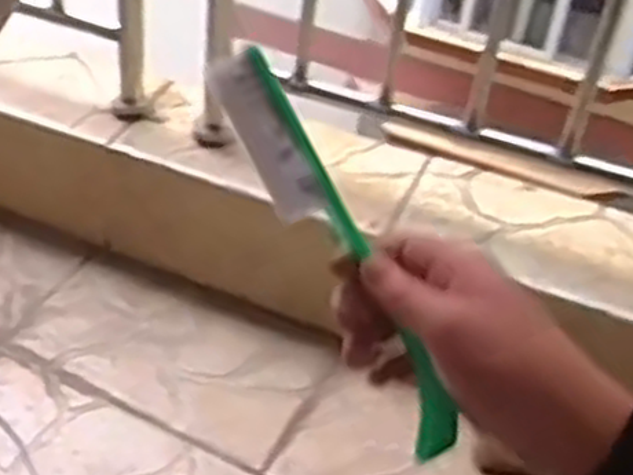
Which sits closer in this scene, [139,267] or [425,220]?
[425,220]

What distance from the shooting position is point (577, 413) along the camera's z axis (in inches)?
18.23

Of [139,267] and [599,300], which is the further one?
[139,267]

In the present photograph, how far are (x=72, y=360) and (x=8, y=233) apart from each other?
332mm

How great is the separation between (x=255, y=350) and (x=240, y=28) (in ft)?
1.565

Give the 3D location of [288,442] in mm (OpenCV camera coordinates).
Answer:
(-40, 280, 1352)

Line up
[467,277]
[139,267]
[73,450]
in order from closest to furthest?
[467,277] → [73,450] → [139,267]

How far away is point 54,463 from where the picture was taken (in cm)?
129.8

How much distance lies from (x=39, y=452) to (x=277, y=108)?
945 millimetres

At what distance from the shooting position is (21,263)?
62.48 inches

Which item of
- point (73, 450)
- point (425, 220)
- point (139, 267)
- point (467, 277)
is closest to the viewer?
point (467, 277)

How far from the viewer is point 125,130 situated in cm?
152.4

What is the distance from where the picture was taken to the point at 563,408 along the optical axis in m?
0.463

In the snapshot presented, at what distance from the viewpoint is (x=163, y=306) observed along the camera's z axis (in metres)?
1.547

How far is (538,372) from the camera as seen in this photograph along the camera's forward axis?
46.5 centimetres

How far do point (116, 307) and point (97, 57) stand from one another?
0.454 meters

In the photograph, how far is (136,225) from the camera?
1.577 meters

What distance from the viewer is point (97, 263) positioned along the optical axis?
1.613 m

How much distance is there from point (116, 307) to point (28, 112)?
34.7 cm

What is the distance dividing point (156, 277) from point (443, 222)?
0.470m

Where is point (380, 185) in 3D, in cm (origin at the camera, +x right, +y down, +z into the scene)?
(9.0, -7.7, 147.2)

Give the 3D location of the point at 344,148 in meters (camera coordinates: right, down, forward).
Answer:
(0.043, -0.145, 1.624)

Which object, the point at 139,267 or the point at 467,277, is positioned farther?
the point at 139,267
